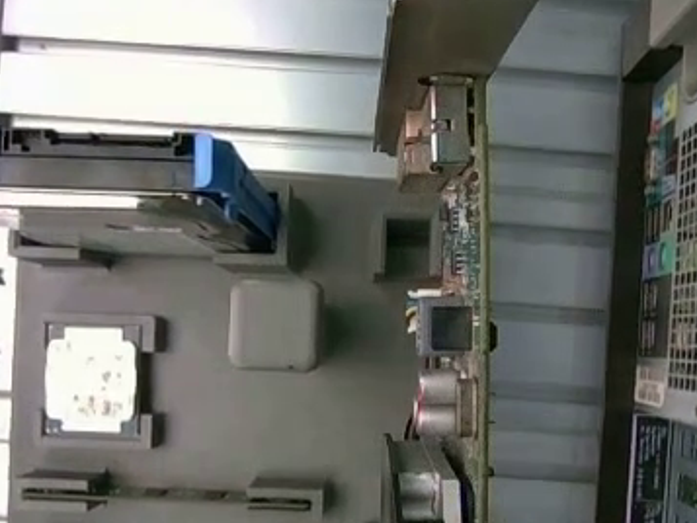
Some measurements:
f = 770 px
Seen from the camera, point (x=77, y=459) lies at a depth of 38 cm.
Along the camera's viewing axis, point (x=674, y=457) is 35 cm out.
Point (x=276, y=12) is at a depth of 41 cm.
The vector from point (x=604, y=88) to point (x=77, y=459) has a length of 32 cm.
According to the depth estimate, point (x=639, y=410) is 36 cm from the camera.
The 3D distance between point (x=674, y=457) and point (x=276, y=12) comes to 30 cm.
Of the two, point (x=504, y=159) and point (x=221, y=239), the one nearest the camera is point (x=221, y=239).
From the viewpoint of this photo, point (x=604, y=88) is 39 cm away.
